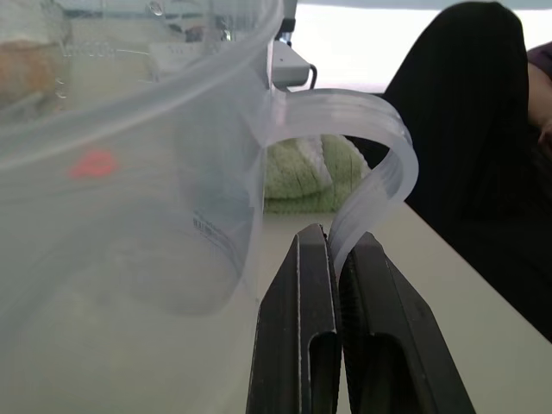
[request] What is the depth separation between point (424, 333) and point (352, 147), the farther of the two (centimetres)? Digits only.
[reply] 24.6
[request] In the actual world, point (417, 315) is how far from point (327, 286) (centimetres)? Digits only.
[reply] 1.7
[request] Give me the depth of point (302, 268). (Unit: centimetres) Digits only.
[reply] 7.0
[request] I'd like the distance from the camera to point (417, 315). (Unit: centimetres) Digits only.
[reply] 6.4
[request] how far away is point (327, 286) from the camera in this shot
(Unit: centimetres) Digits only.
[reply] 6.6
